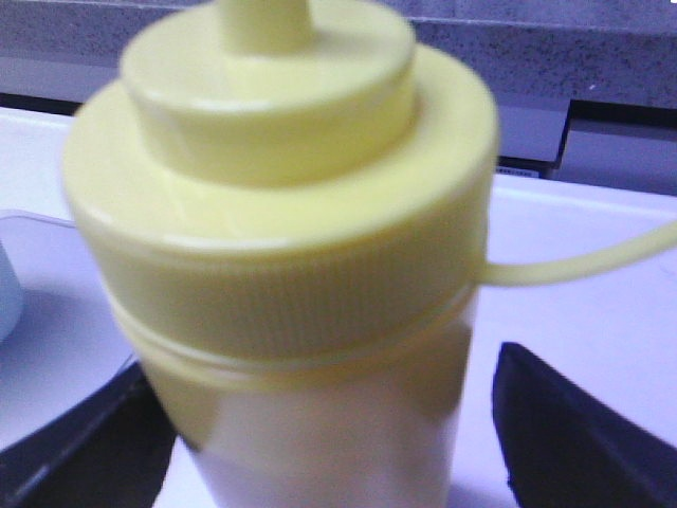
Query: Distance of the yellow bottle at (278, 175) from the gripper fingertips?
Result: It measures 71 millimeters.
